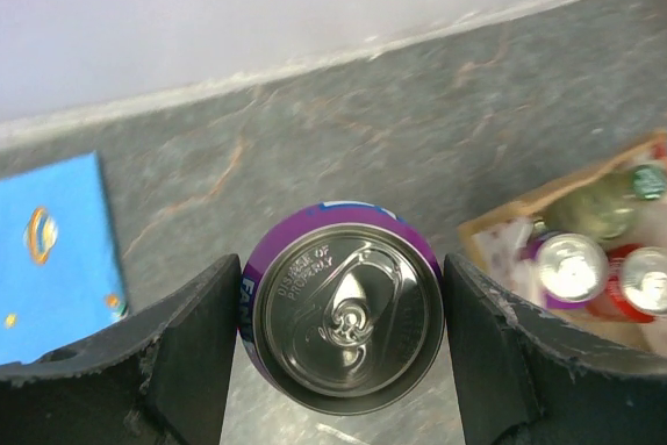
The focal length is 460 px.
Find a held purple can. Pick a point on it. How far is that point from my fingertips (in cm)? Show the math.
Where the fingertips would meet: pixel (342, 263), depth ≈ 14.9 cm
Held purple can: pixel (350, 316), depth ≈ 12.6 cm
Forward = object depth - fingertip depth = 12.6 - 14.9 = -2.3 cm
Right of the fingertips ≈ 0.3 cm
Down from the fingertips ≈ 1.2 cm
Straight-line distance = √(forward² + right² + down²) = √((-2.3)² + 0.3² + 1.2²) = 2.6 cm
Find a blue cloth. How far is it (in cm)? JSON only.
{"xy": [35, 242], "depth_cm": 46.8}
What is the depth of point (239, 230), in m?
0.482
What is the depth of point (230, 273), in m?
0.127
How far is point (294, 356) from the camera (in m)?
0.126
